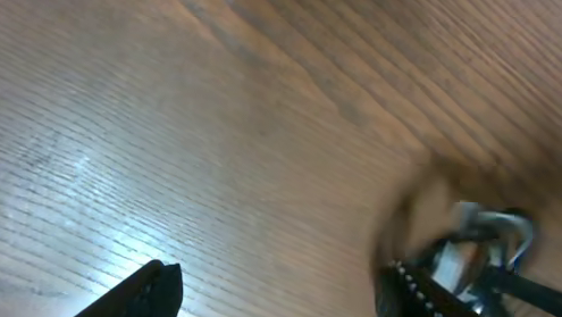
point (216, 72) camera depth: 219 mm
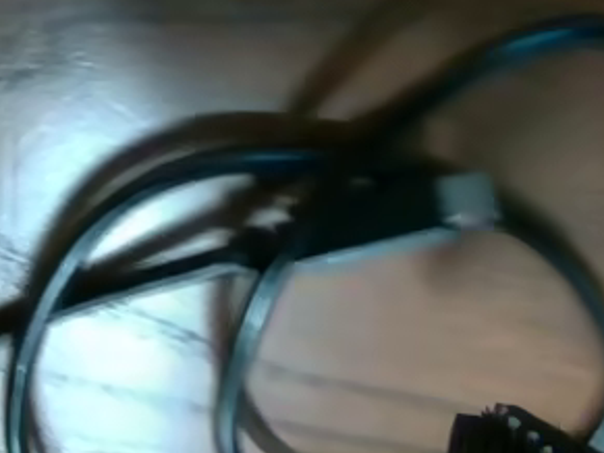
the plug located at (412, 210) camera depth: 101 mm
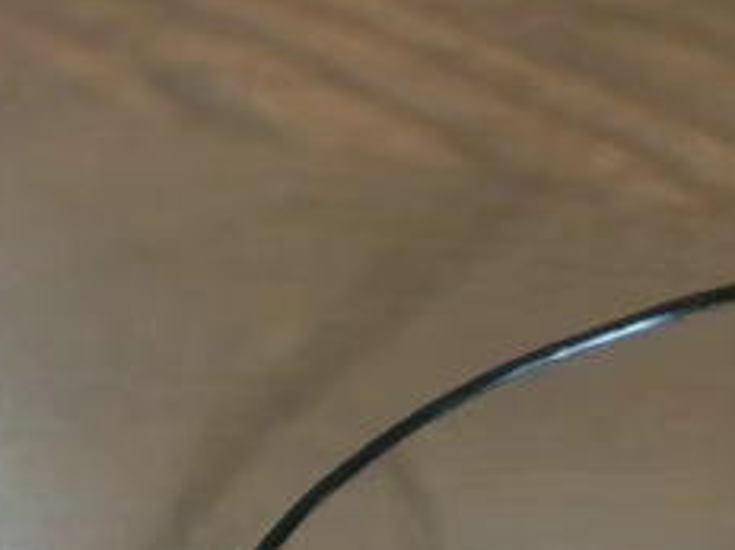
point (707, 427) camera depth: 390 mm
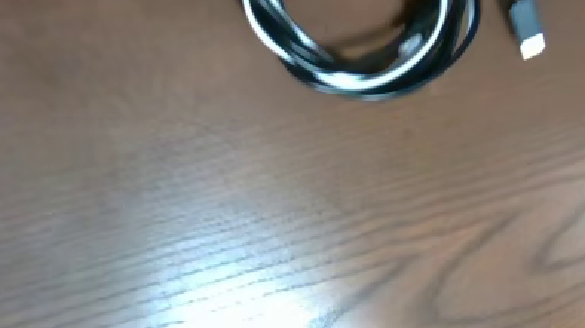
point (235, 226) camera depth: 255 mm
